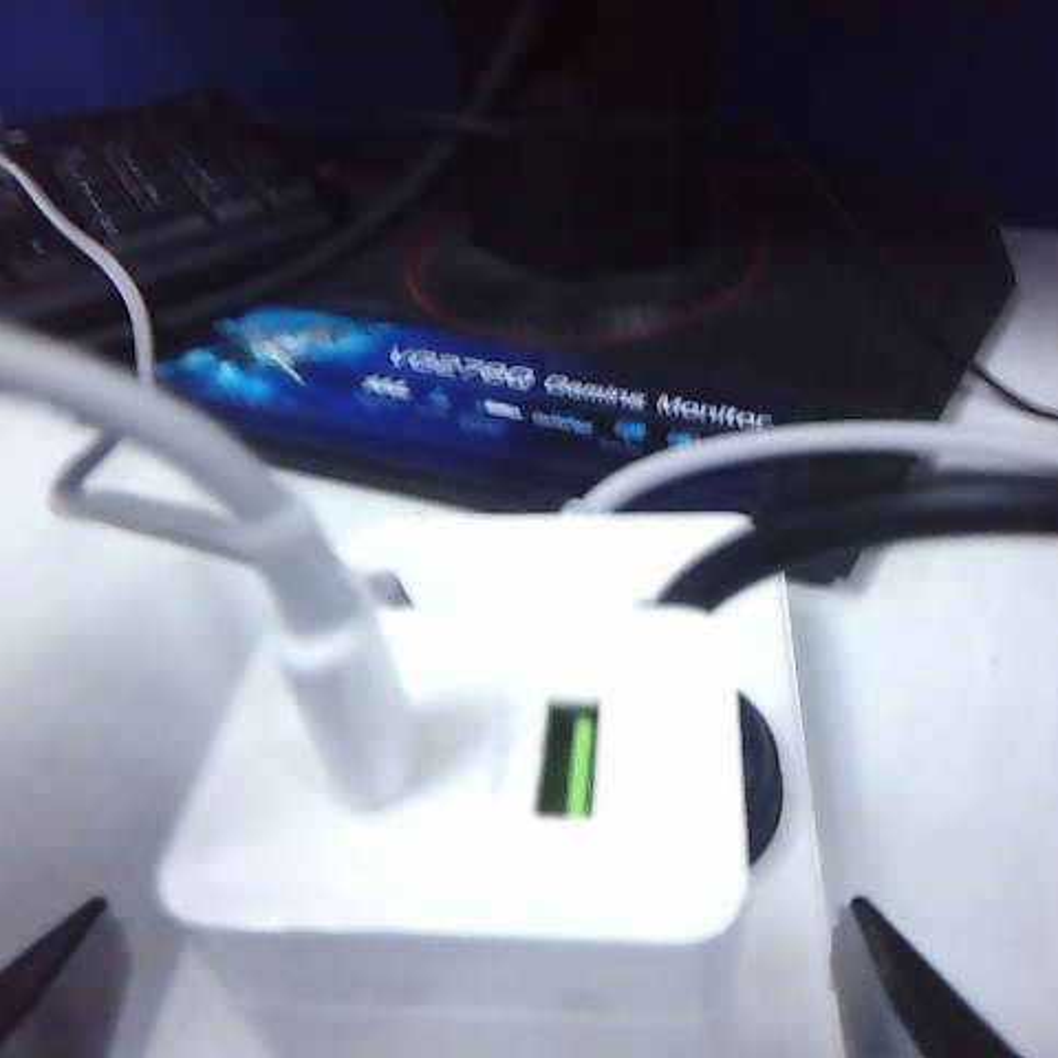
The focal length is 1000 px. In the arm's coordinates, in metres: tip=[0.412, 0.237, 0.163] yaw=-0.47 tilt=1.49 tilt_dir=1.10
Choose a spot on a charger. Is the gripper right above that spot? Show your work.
Charger: pixel (486, 805)
Spot straight below the gripper: (481, 915)
Error right in the image ≈ 0.005 m
Error up in the image ≈ -0.007 m (measured parallel to the ground, though from here the point appears above the landing spot)
Image right, in the arm's axes = (cos(yaw), sin(yaw)) = (cos(-0.47), sin(-0.47)) = (0.892, -0.453)
Image up, in the arm's axes = (-sin(yaw), cos(yaw)) = (0.453, 0.892)
Move = error right · image right + error up · image up = 0.005 · (0.892, -0.453) + (-0.007) · (0.453, 0.892) = (0.001, -0.009) m
Goal = tip + move = (0.412, 0.237) + (0.001, -0.009) = (0.413, 0.228) m
Length of the move = √(0.001² + (-0.009)²) = 0.009 m
Lined up (within 0.02 m)? 0.009 < 0.02, so yes
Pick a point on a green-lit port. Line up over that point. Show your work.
Green-lit port: pixel (567, 759)
Spot straight below the gripper: (481, 915)
Error right in the image ≈ 0.010 m
Error up in the image ≈ -0.003 m
Image right, in the arm's axes = (cos(yaw), sin(yaw)) = (cos(-0.47), sin(-0.47)) = (0.892, -0.453)
Image up, in the arm's axes = (-sin(yaw), cos(yaw)) = (0.453, 0.892)
Move = error right · image right + error up · image up = 0.010 · (0.892, -0.453) + (-0.003) · (0.453, 0.892) = (0.008, -0.007) m
Goal = tip + move = (0.412, 0.237) + (0.008, -0.007) = (0.420, 0.230) m
Length of the move = √(0.008² + (-0.007)²) = 0.011 m
Lined up before the move (within 0.02 m)? 0.011 < 0.02, so yes
